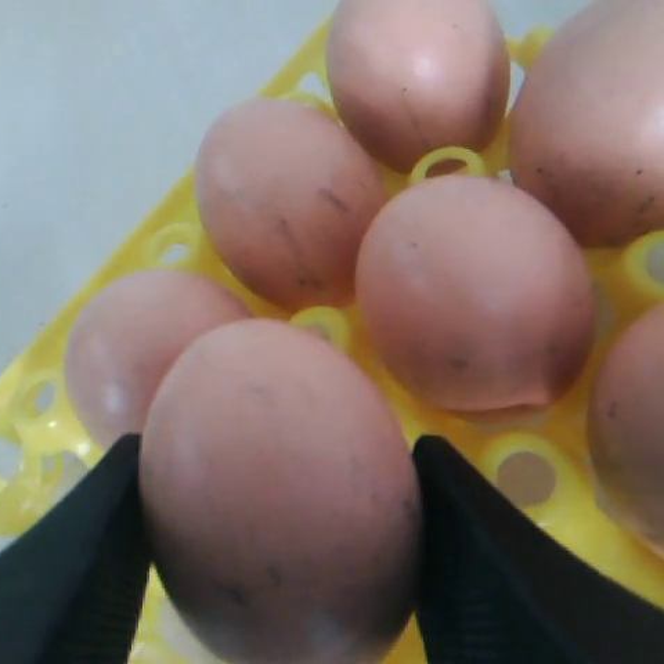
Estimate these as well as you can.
Operator: How far must the fingertips go to be at the brown egg at (278, 484)?
Robot: 35 mm
Operator: How far the fingers are from the yellow tray at (0, 477)?
Robot: 103 mm
